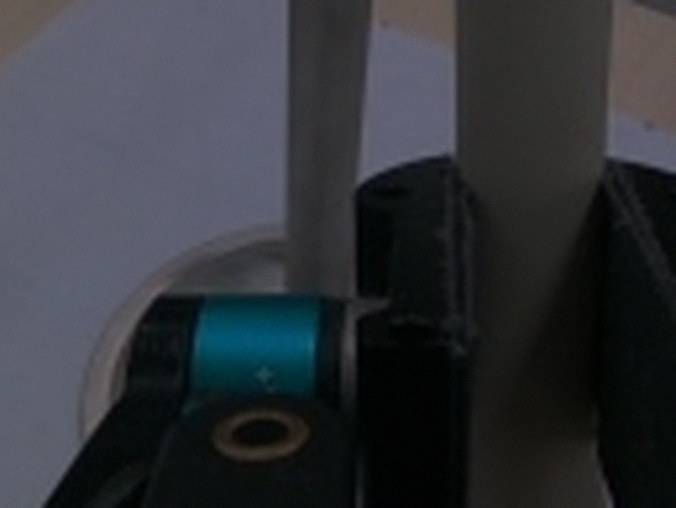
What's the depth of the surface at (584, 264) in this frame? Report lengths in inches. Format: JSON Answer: {"answer_in": 3.9}
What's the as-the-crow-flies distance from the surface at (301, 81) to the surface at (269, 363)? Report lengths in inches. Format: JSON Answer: {"answer_in": 7.4}
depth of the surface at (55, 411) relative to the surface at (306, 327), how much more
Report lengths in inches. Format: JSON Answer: {"answer_in": 11.7}
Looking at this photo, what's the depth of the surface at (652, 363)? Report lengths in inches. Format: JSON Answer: {"answer_in": 3.3}
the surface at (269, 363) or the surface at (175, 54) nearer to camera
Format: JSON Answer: {"answer": "surface at (269, 363)"}
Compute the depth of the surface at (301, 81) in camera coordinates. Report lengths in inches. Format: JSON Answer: {"answer_in": 10.5}
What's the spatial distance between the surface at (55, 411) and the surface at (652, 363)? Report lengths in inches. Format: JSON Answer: {"answer_in": 12.7}
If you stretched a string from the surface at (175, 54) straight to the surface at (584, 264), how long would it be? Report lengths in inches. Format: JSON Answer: {"answer_in": 16.4}
